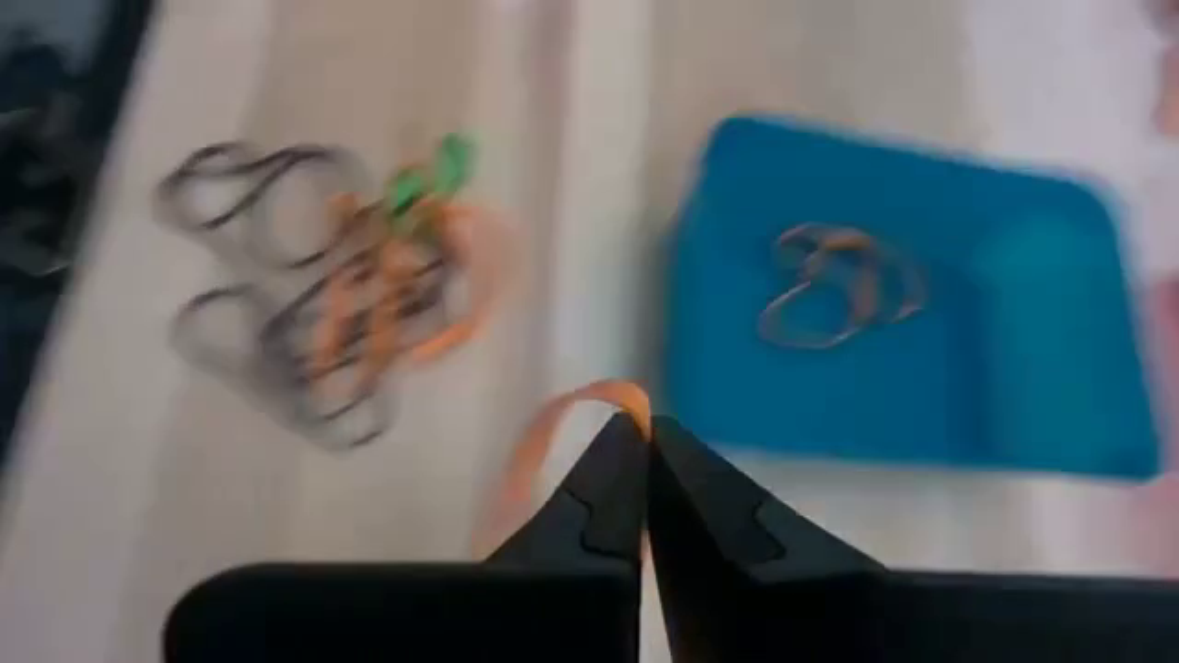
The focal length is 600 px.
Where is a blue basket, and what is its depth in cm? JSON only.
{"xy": [997, 383], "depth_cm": 28.8}
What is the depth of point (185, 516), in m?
0.212
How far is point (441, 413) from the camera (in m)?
0.238
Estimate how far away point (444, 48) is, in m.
0.283
